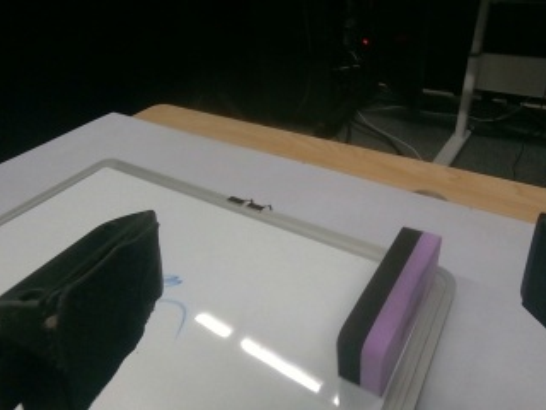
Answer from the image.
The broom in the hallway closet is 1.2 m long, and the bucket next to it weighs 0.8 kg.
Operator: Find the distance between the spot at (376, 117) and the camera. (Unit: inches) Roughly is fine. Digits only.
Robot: 71
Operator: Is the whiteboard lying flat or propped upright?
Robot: The whiteboard is lying flat on the table.
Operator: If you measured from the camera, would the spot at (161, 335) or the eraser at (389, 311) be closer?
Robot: eraser at (389, 311)
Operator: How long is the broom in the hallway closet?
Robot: The broom in the hallway closet is 1.2 m long.
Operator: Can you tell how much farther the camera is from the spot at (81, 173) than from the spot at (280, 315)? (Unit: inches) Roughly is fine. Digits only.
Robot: 8
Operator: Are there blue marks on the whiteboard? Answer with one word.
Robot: Yes
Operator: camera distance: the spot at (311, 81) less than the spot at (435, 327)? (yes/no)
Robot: No.
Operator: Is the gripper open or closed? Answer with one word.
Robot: Open
